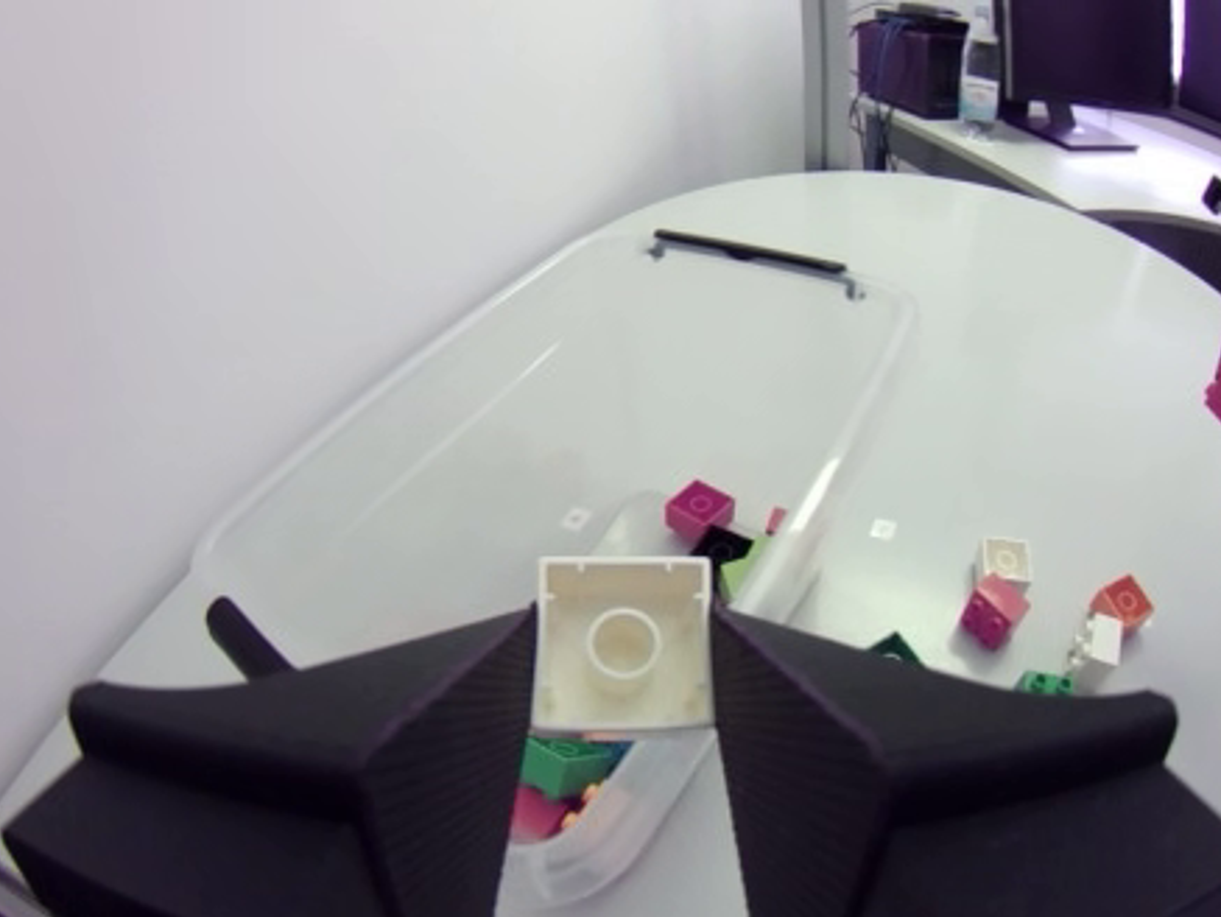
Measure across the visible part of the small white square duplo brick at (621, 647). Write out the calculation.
Real size: about 3.4 cm
Edge pixels: (621, 557), (621, 736)
Apparent size = 736 - 557 = 179 px
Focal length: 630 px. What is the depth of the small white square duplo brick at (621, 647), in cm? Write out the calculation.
Depth = focal length * real size / apparent size = 630 * 3.4 / 179 = 12.0 cm
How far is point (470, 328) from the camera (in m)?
0.287
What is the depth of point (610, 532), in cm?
41.4
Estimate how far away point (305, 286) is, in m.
0.486
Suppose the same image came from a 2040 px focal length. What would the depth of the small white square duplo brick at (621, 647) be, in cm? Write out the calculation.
Depth = focal length * real size / apparent size = 2040 * 3.4 / 179 = 38.7 cm
